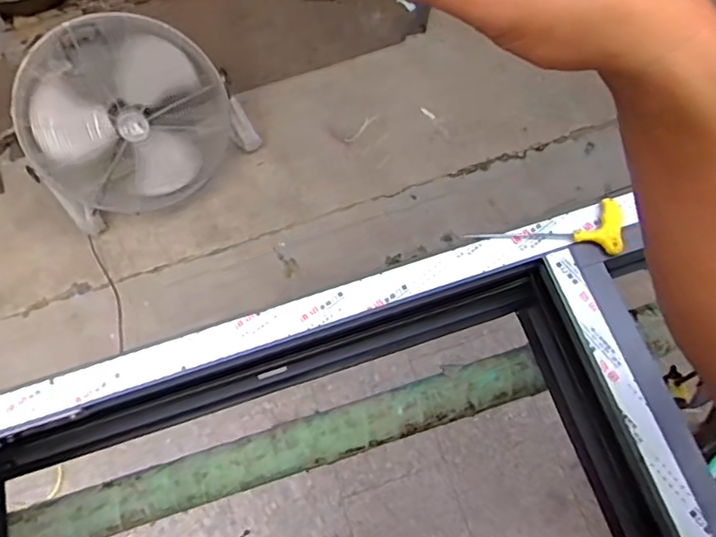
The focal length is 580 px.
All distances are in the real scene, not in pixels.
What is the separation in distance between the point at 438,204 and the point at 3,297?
1.403m

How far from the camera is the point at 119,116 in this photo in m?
1.636

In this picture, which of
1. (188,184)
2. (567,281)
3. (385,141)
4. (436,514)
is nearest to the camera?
(567,281)

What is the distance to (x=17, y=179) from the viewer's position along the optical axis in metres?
1.984

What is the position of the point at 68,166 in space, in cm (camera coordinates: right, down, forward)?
(-81.5, -28.7, 167.4)

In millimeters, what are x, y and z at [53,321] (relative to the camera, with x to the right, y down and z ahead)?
(-937, 162, 1832)

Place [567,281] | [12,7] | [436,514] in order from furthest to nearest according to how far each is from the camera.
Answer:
1. [12,7]
2. [436,514]
3. [567,281]

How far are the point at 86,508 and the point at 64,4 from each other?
7.628 ft

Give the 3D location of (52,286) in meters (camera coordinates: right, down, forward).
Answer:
(-0.937, 0.055, 1.827)

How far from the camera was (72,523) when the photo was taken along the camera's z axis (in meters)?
0.568

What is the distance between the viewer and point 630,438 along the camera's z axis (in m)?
0.476

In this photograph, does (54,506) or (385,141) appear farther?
(385,141)

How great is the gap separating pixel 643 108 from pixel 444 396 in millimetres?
374

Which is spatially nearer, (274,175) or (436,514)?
(436,514)

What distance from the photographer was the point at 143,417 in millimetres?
575

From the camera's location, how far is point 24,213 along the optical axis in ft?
6.566

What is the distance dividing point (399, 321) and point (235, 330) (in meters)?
0.156

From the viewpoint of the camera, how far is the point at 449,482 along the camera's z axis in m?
1.620

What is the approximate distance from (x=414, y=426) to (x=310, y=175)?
1.450 metres

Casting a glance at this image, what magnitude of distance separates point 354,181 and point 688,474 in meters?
1.644

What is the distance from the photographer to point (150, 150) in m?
1.689

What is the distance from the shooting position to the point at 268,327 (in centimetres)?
53.7
